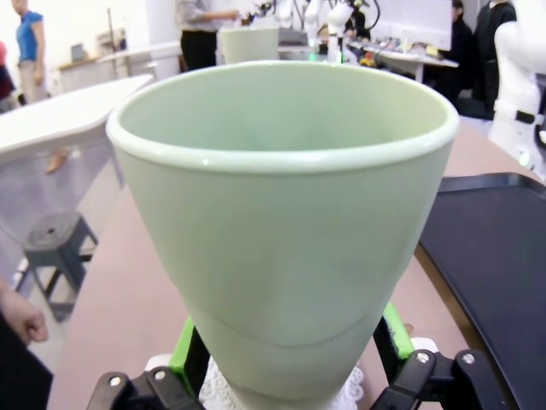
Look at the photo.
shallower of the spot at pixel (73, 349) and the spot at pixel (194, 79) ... the spot at pixel (194, 79)
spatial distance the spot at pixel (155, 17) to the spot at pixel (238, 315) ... 152 inches
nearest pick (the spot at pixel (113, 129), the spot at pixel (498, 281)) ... the spot at pixel (113, 129)
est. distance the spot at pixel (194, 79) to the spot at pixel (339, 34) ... 80 inches
